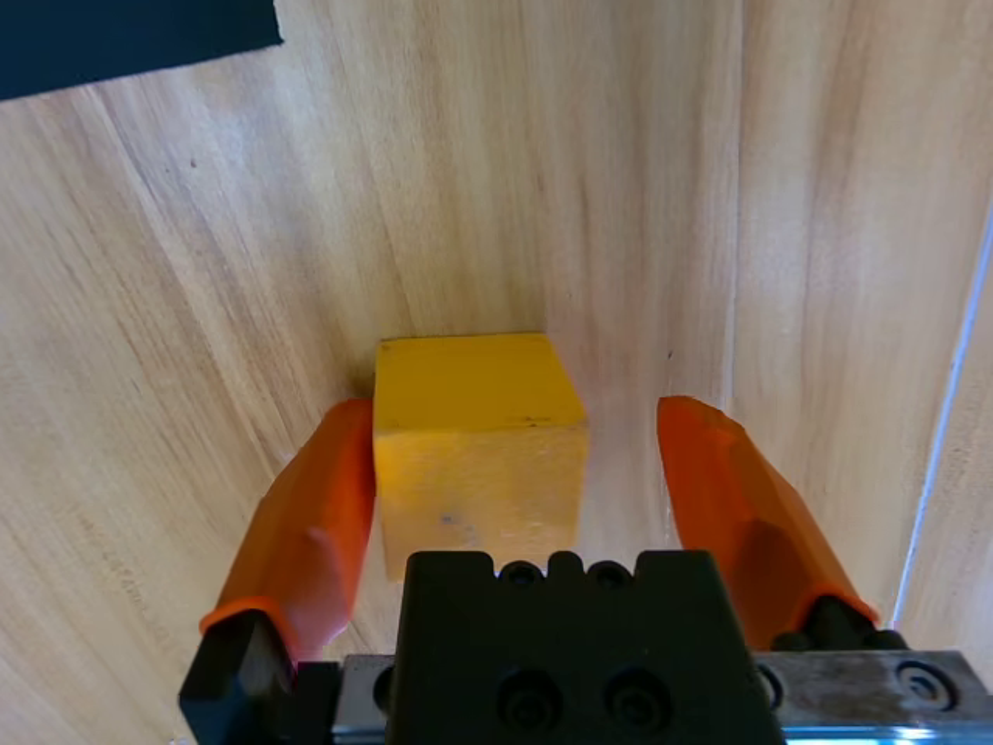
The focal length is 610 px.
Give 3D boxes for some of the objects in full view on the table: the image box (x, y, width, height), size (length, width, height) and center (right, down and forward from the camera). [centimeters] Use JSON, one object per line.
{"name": "yellow cube", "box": [374, 334, 214, 245], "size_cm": [3.9, 3.4, 4.1], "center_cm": [-0.5, 1.5, 13.4]}

